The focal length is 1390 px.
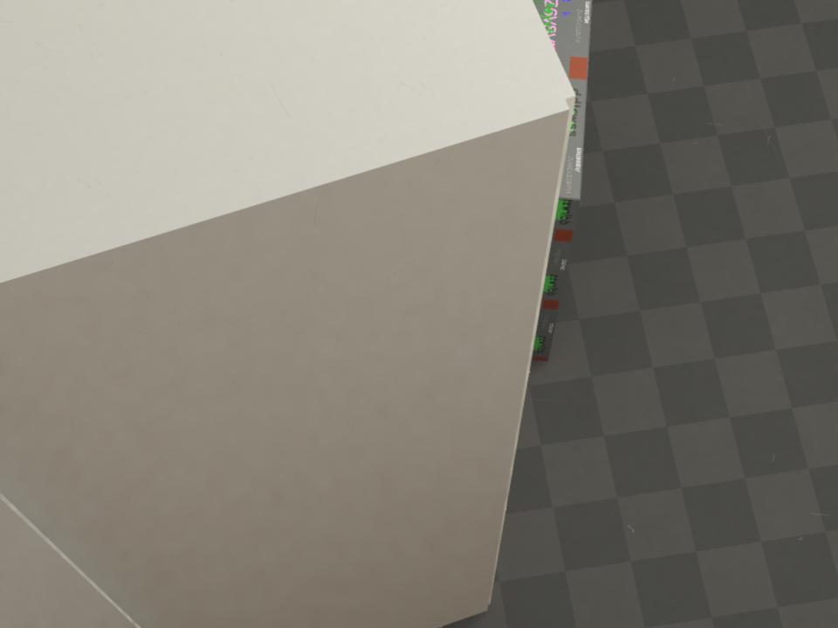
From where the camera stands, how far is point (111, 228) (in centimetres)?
38.2

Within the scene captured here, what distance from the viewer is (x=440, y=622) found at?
1.030 m

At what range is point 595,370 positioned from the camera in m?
1.127

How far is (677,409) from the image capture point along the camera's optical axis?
43.82 inches

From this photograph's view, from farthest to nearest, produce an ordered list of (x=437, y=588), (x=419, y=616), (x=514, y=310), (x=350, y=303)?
(x=419, y=616) → (x=437, y=588) → (x=514, y=310) → (x=350, y=303)

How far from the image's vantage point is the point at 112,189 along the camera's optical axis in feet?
1.272

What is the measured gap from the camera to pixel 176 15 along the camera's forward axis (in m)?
0.411

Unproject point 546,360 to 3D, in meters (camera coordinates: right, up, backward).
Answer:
(0.104, -0.038, -1.129)

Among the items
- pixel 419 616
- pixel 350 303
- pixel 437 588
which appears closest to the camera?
pixel 350 303

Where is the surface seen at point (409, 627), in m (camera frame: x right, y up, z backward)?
(-0.007, -0.228, -1.009)

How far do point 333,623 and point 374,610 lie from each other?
2.8cm

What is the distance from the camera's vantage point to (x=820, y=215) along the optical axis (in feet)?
3.874

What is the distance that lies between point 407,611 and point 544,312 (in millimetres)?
245

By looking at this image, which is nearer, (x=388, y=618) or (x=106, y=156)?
(x=106, y=156)

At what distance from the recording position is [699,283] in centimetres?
115.7

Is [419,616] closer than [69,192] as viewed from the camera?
No

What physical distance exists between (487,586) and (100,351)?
584mm

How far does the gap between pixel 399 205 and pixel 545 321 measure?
651 millimetres

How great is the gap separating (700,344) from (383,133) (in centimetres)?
78.3

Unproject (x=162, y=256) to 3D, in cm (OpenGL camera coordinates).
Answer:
(-7.3, 1.6, -39.3)

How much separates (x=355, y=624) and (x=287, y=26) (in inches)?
23.81

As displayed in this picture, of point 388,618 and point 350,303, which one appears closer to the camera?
point 350,303

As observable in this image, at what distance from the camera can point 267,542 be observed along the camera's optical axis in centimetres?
68.8
